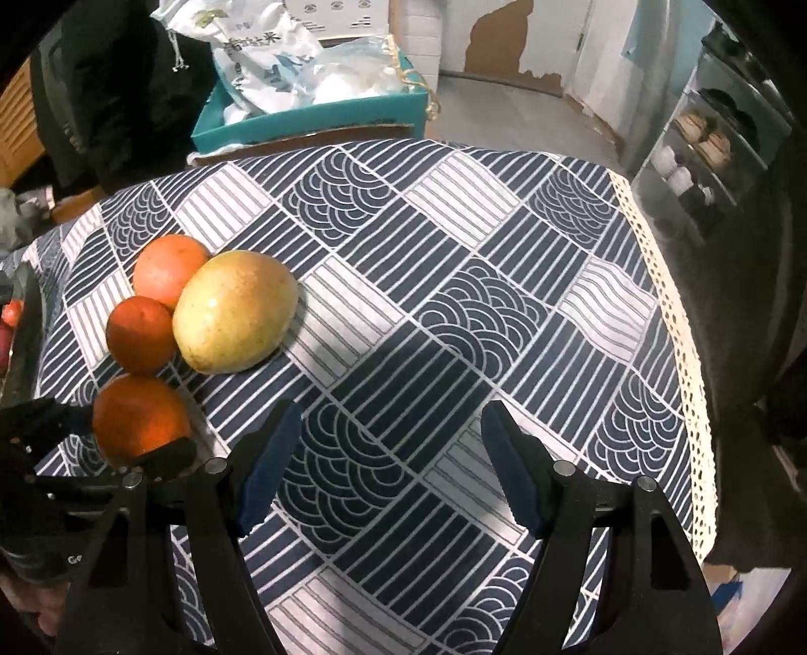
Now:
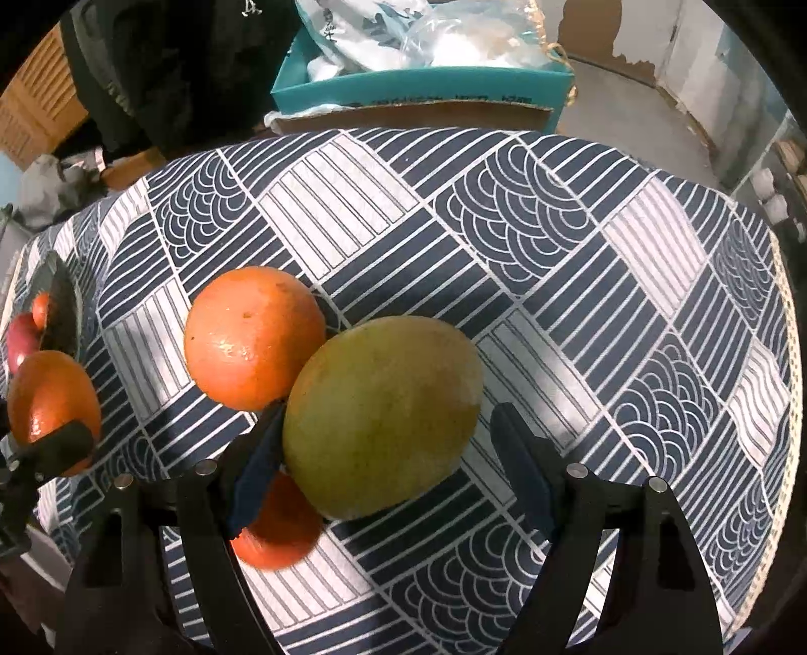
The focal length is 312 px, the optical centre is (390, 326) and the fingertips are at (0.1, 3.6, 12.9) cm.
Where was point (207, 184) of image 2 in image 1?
[143, 205]
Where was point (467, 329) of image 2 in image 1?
[297, 272]
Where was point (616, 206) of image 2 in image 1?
[417, 178]
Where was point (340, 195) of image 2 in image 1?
[224, 203]
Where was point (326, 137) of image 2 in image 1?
[218, 167]
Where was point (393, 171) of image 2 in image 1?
[256, 183]
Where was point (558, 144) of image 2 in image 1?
[372, 146]
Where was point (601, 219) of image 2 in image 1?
[403, 189]
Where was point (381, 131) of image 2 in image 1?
[252, 159]
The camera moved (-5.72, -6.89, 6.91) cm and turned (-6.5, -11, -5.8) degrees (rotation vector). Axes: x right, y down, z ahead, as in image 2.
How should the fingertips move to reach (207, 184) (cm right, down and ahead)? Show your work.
Match in image 1: (143, 205)
Lens distortion: too large to triangulate
Depth by eye ≈ 18.2 cm
Right of the camera ≈ -13.3 cm
Down from the camera ≈ -10.4 cm
Offset = (right, down, depth) − fingertips = (-13.3, -10.4, 18.2) − (0.1, 3.6, 12.9) = (-13.4, -14.0, 5.3) cm
Is that point where the fingertips would close? no
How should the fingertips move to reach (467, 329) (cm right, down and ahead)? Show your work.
Match in image 1: (297, 272)
Lens distortion: small
Corrected for the turn = (297, 272) rotated by (6.5, 11, 5.8) degrees = (365, 231)
Shift in x = 365 − 467 = -102 px
Pixels from centre = 365 − 390 = -25 px
Depth = (focal length × move right − pixels from centre × move ahead) / shift = (312 × (-5.72) − (-25) × 6.91) / (-102) = (-1784.64 − (-172.75)) / (-102) = -1611.89 / (-102) = 15.8 cm
Right of the camera = (x − centre x) × depth / focal length = (467 − 390) × 15.8 / 312 = 3.9 cm
Down from the camera = (y − centre y) × depth / focal length = (329 − 326) × 15.8 / 312 = 0.2 cm
Offset = (right, down, depth) − fingertips = (3.9, 0.2, 15.8) − (0.1, 3.6, 12.9) = (3.8, -3.4, 2.9) cm
Is that point where the fingertips would close? no
